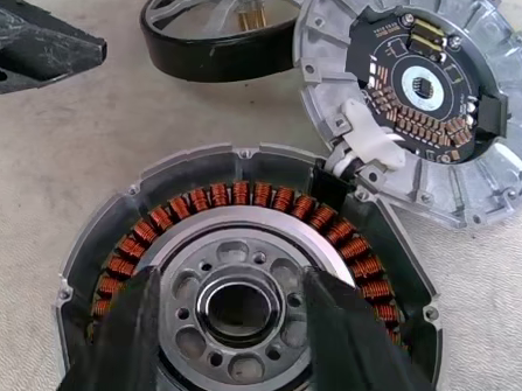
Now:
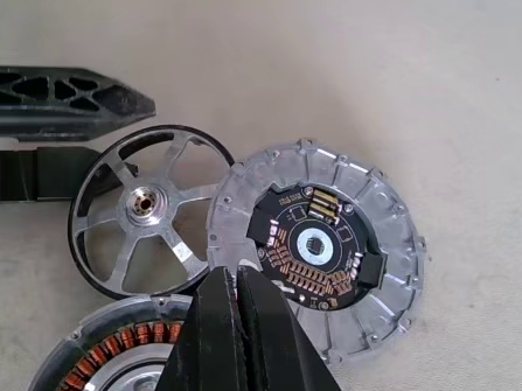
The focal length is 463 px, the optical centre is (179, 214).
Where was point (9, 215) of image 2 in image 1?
hidden
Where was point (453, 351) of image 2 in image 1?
out of view
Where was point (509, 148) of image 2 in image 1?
out of view
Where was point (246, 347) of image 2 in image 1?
on the gripper
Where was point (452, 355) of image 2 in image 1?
out of view
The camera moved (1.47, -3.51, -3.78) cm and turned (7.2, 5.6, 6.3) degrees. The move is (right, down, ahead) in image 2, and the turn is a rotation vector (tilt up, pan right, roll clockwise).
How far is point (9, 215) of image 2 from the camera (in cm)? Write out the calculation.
Same point in image 1: hidden, so can't triangulate
Depth ≈ 23.3 cm
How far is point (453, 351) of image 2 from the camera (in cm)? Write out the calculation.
Same point in image 1: out of view, so can't triangulate
Depth ≈ 17.5 cm
